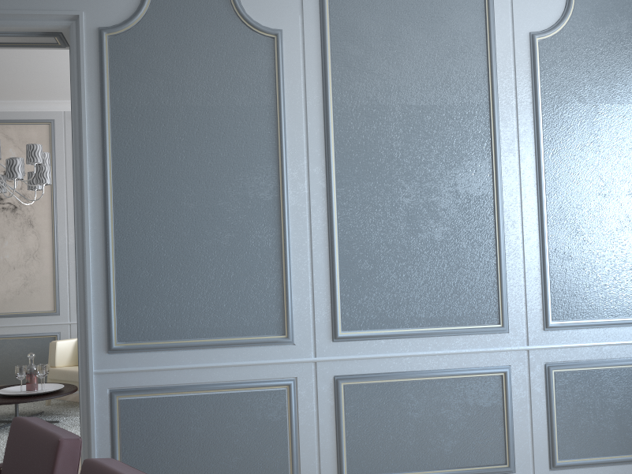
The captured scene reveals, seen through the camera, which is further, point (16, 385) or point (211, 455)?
point (16, 385)

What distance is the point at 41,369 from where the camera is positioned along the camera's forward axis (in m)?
5.10

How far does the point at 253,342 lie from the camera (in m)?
3.13

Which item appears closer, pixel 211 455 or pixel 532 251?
pixel 211 455

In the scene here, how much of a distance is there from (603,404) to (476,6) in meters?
2.01

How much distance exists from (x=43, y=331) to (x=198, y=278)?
3949 millimetres

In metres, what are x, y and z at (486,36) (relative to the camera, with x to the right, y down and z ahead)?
(0.82, -0.96, 3.41)

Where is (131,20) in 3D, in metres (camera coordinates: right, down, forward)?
(-0.82, -0.96, 3.11)

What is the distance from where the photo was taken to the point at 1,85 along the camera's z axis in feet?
19.4

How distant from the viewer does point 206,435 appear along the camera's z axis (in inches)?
121

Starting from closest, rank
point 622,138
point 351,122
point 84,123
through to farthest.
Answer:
point 84,123
point 351,122
point 622,138

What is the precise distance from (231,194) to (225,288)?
425 millimetres

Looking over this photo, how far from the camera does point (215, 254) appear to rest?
3134mm

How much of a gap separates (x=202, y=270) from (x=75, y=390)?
2653 millimetres

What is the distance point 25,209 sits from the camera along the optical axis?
21.3 ft

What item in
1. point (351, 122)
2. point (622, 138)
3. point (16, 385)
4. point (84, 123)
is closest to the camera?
point (84, 123)

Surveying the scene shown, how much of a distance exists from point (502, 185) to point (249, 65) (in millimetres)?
1320

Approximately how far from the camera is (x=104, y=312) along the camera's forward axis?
9.98ft

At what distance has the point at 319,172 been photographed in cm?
323

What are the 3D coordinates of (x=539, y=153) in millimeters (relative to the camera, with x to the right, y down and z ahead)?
(1073, -402, 3400)

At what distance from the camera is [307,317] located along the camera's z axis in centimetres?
319

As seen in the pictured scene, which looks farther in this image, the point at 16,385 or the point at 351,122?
the point at 16,385

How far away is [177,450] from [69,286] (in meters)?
3.87
